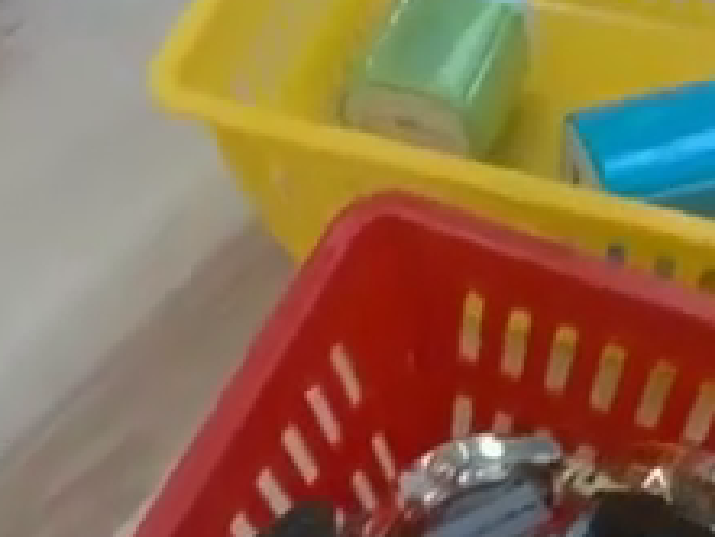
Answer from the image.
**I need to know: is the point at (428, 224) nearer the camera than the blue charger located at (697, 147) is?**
Yes

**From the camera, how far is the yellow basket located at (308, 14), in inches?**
About 8.0 in.

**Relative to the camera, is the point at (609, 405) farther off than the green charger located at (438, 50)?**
No

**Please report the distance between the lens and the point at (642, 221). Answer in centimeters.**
About 14.2 cm.

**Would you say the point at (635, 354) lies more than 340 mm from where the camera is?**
No

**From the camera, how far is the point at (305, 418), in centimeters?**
14.4 cm or so.

